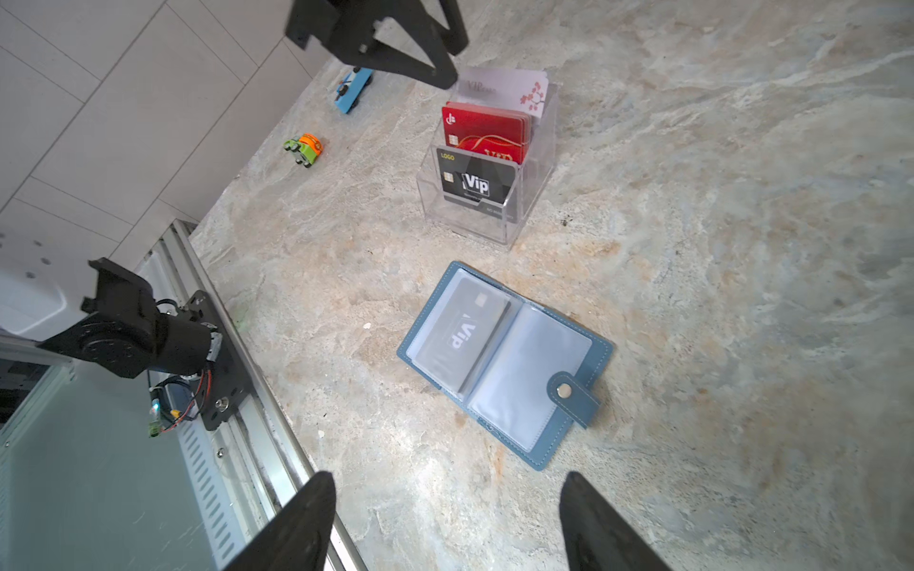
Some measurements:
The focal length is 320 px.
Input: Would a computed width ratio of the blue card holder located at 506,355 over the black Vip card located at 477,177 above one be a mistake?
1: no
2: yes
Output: 1
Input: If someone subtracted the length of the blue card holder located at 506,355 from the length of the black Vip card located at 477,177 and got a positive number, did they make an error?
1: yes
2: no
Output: 1
